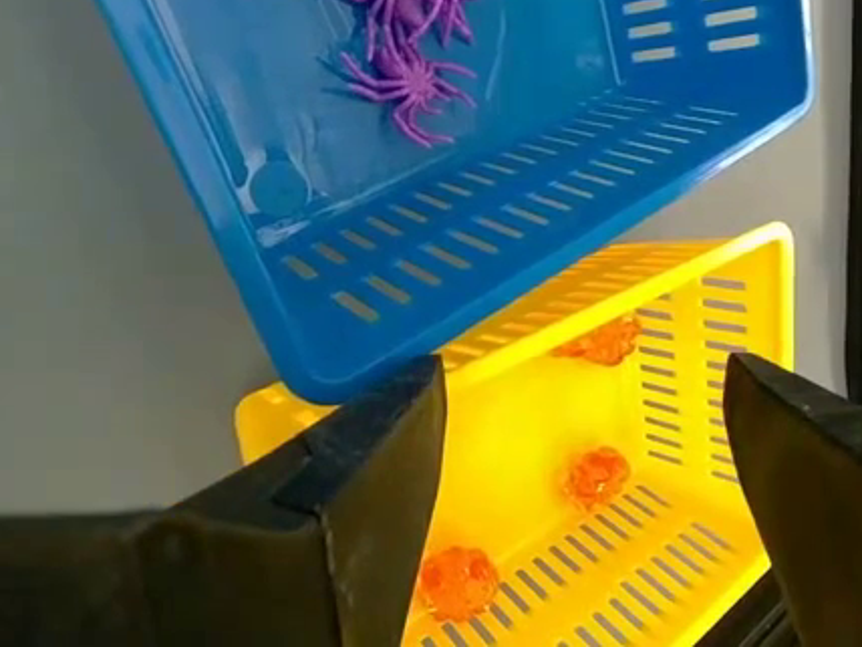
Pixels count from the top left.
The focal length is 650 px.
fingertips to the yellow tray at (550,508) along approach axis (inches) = 3.1
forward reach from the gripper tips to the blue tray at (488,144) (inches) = 3.2
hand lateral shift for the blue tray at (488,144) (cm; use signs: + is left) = 2.0
